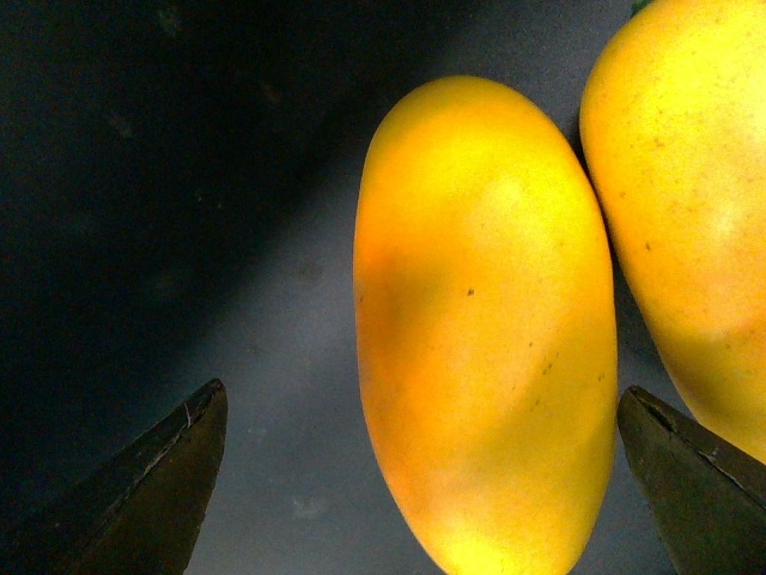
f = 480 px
Am I to the right of the mango at x=486, y=324, meaning I should slide left? Answer in JSON. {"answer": false}
